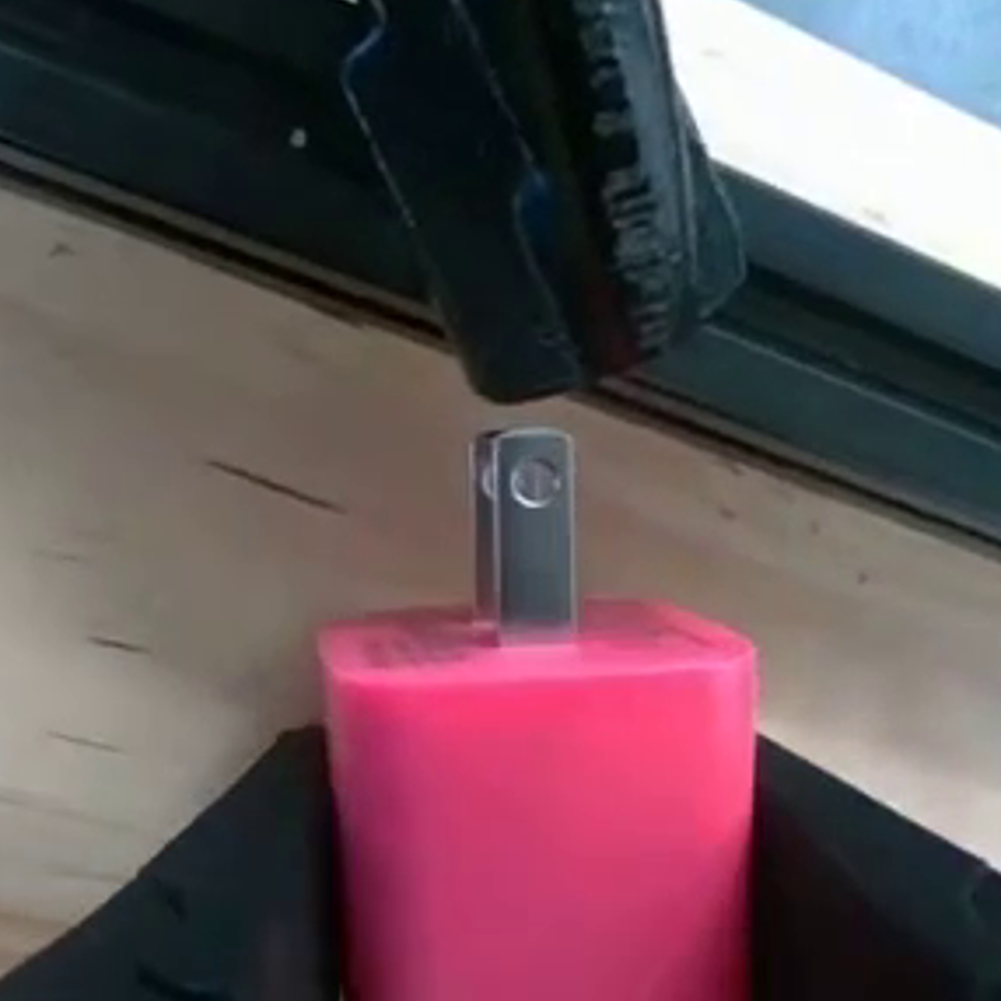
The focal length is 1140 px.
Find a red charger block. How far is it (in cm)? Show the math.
Pixel: (537, 757)
Edge pixels: (343, 891), (748, 874)
Apparent size = sqrt((748 - 343)^2 + (891 - 874)^2) = 405 px
Physical size: about 3.0 cm
Depth = focal length * physical size / apparent size = 1140 * 3.0 / 405 = 8.4 cm
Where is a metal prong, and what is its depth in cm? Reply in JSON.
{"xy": [523, 456], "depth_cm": 9.0}
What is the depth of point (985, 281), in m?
0.098
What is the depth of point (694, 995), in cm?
8.5
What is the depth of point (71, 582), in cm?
9.9
